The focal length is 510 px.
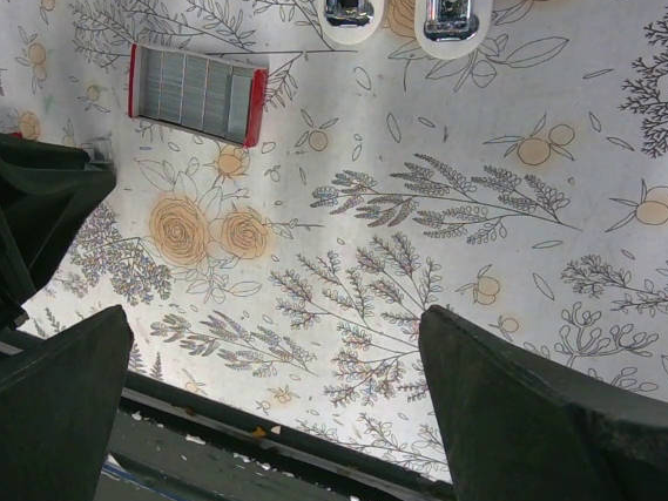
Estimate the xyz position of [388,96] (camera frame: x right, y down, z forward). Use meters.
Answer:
(0.022, -0.065, 0.218)

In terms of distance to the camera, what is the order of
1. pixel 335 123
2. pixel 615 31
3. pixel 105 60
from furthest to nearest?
pixel 105 60 → pixel 335 123 → pixel 615 31

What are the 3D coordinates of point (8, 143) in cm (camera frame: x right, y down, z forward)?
(-15.0, -5.0, 21.8)

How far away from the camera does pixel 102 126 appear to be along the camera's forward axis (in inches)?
10.59

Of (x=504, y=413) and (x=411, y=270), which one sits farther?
(x=411, y=270)

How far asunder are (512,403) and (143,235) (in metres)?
0.24

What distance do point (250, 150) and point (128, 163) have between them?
0.08 meters

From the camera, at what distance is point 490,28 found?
19.8 cm

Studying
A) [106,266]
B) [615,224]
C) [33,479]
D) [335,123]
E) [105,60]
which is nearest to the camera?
[33,479]

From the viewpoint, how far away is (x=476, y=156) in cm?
21.5

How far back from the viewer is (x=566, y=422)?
3.04 inches

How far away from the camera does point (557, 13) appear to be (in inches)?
7.48

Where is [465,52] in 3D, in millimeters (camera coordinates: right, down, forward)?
(48, -74, 195)

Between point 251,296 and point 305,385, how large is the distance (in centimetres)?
5.9

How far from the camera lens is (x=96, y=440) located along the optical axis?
0.12m

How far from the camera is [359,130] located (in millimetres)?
226

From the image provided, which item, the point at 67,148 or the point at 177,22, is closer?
the point at 177,22

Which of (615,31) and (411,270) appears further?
(411,270)

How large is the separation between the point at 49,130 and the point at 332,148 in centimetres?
17.6

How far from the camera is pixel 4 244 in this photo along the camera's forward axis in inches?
7.54

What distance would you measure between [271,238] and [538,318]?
0.13 m

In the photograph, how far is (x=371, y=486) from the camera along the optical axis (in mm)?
296

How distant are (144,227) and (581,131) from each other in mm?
220
